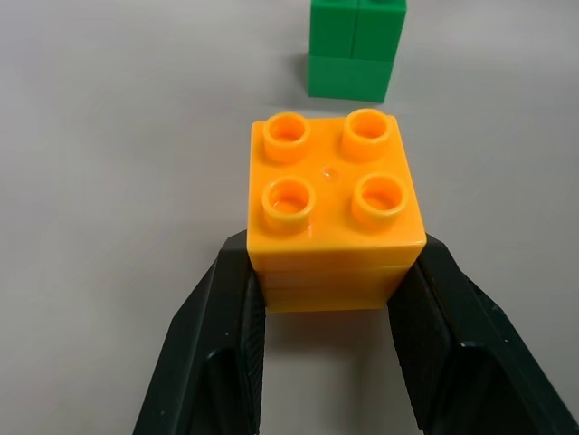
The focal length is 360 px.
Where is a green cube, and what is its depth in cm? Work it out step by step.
Position in the image: (335, 77)
Edges: (308, 75), (388, 82)
Size in pixels = sqrt((388 - 308)^2 + (82 - 75)^2) = 80 px
True size: about 3.0 cm
Depth = focal length * true size / size in pixels = 360 * 3.0 / 80 = 13.5 cm
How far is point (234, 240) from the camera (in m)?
0.09
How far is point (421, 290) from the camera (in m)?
0.07
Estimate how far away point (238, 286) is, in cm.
6.9
